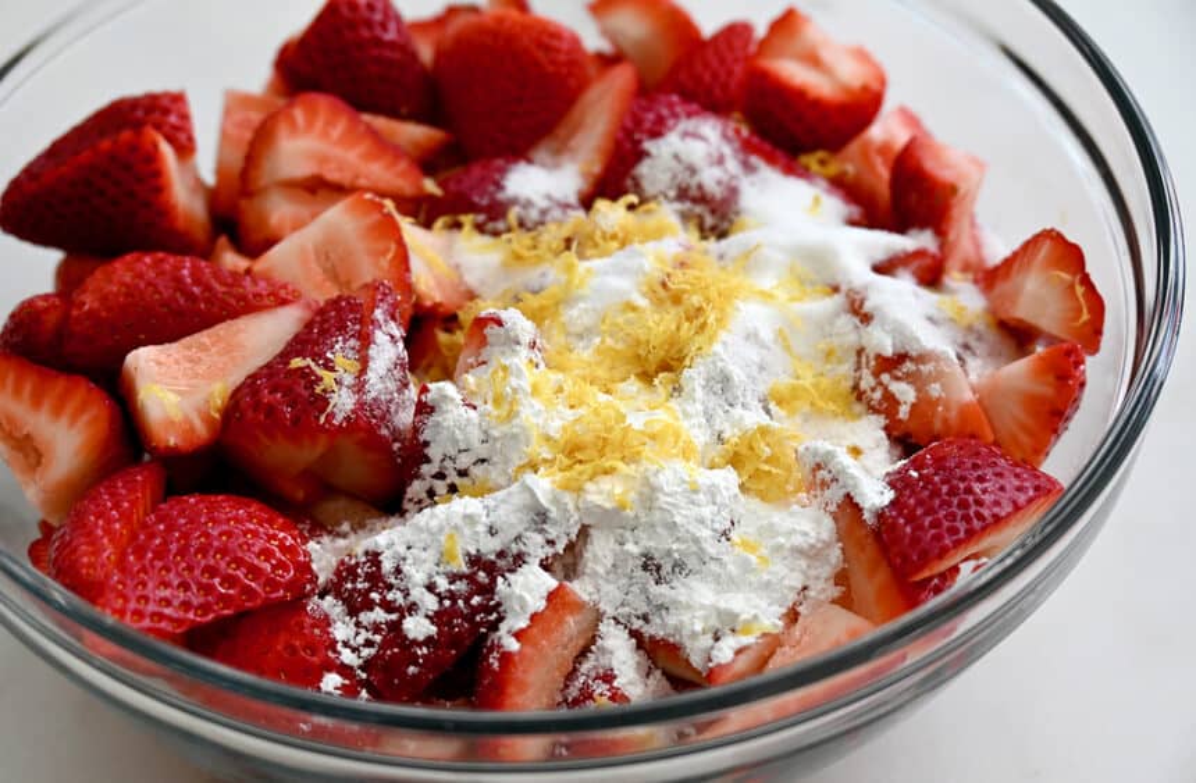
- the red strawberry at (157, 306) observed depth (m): 0.34
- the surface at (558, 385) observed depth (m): 0.33
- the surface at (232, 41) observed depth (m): 0.45
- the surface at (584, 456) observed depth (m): 0.32
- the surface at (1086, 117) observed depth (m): 0.38
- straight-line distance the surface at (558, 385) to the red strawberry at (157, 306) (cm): 7
